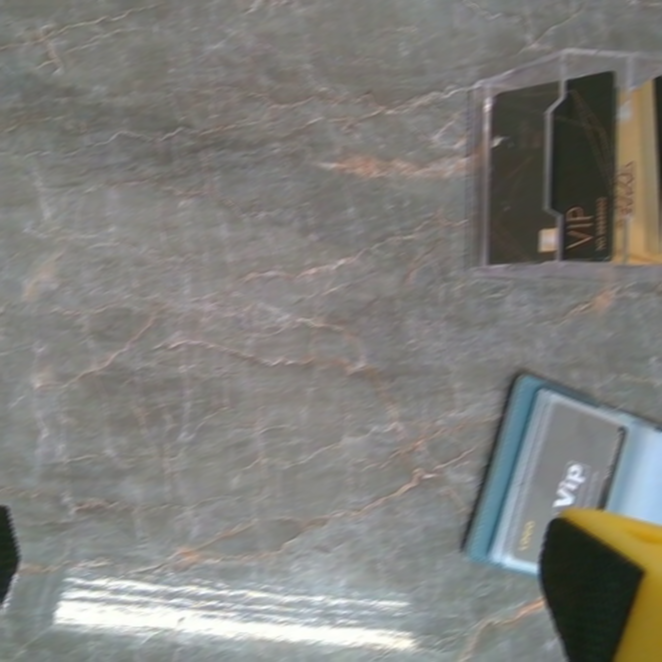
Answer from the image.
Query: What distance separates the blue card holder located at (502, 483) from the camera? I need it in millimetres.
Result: 288
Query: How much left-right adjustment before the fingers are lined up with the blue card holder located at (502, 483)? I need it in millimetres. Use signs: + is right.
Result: 120
